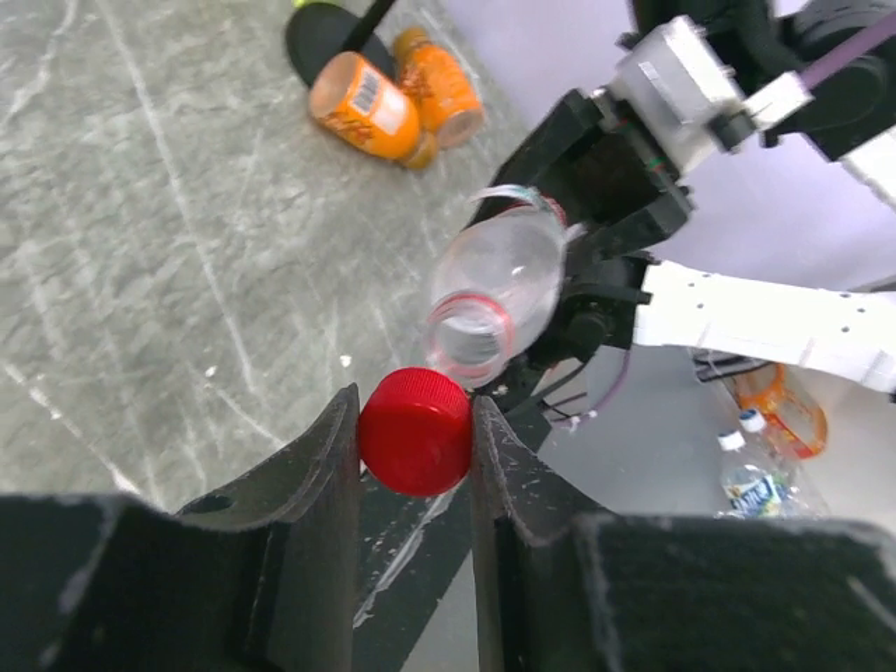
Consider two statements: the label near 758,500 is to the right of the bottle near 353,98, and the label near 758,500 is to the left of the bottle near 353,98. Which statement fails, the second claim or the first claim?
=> the second claim
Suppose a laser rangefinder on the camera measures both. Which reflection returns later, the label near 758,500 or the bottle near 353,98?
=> the label
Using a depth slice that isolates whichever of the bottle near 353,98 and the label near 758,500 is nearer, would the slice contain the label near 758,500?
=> no
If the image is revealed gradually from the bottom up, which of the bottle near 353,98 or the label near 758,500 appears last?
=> the bottle
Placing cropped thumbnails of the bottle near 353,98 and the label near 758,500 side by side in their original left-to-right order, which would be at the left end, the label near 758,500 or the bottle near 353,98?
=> the bottle
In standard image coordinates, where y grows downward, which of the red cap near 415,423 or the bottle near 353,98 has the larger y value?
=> the red cap
